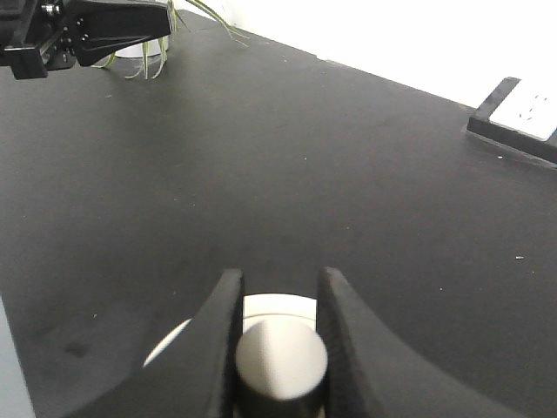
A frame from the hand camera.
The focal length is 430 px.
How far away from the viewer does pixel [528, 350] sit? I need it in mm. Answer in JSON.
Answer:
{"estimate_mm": 345}
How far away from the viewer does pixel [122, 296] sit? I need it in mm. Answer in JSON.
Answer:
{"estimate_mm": 406}
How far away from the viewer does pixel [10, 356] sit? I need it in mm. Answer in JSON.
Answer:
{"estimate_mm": 355}
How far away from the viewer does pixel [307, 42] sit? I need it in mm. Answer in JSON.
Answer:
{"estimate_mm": 1052}
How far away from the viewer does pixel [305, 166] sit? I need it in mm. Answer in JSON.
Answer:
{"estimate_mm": 599}
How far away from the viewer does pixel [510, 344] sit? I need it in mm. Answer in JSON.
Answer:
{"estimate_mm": 351}
